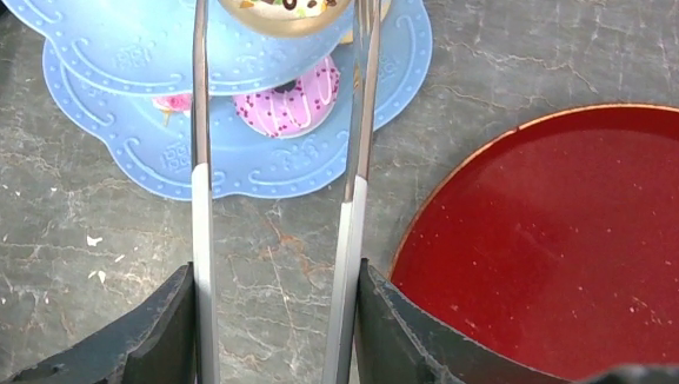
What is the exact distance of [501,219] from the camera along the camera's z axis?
1.125 ft

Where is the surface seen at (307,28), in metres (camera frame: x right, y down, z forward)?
(-0.012, -0.060, 0.190)

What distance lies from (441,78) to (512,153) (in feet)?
0.225

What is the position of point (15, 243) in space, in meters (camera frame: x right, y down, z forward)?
(-0.225, 0.035, 0.330)

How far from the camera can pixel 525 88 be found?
0.359 m

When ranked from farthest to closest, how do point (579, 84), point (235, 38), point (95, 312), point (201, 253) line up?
point (579, 84)
point (95, 312)
point (235, 38)
point (201, 253)

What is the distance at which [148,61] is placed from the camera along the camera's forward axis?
9.10 inches

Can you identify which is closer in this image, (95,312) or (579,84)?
(95,312)

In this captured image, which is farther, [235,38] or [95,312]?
[95,312]

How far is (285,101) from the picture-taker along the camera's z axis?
0.314 m

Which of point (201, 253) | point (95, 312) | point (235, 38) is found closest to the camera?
point (201, 253)

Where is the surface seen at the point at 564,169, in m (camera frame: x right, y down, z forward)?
(0.145, -0.014, 0.349)

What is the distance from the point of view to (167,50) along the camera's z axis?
0.234 meters

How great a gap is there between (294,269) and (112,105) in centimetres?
16.7

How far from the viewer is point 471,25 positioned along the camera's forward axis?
0.362m

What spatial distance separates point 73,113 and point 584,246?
34.4 cm

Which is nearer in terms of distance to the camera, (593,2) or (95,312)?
(95,312)

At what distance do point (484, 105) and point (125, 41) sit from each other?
9.13 inches

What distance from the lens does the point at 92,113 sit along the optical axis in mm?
328

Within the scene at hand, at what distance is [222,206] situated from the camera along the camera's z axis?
33.9cm

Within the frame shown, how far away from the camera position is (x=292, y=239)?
0.339 meters

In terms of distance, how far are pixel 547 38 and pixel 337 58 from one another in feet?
0.474

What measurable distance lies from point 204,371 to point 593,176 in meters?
0.305
